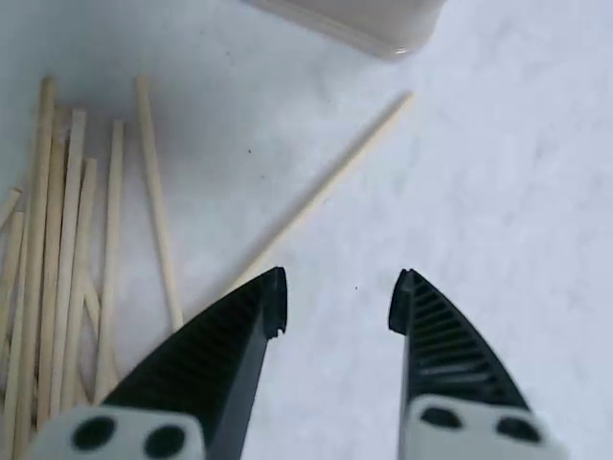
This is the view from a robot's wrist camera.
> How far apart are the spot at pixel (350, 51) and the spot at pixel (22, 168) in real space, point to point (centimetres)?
15.6 centimetres.
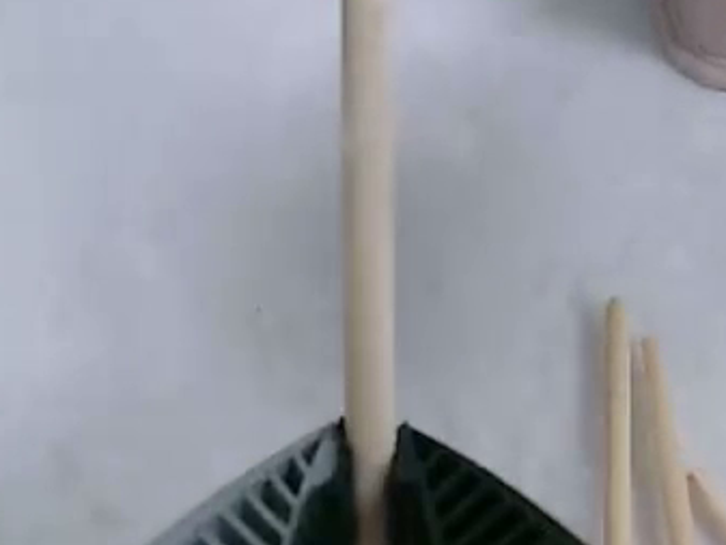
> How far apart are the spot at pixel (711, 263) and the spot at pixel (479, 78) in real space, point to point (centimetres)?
6.5 centimetres.
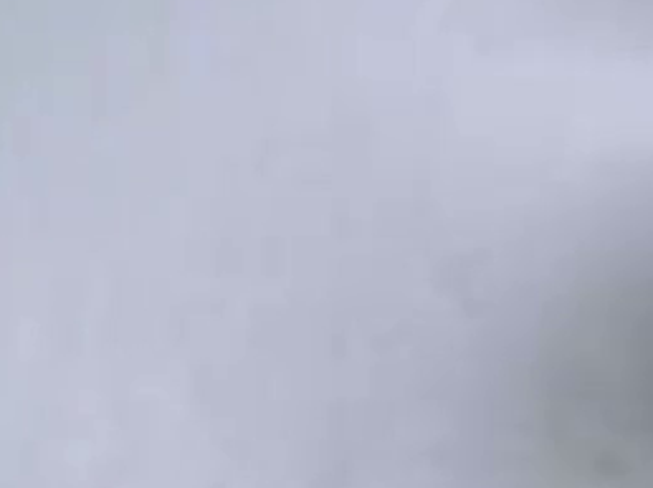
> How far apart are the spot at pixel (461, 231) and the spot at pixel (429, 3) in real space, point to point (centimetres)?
7.1 centimetres.
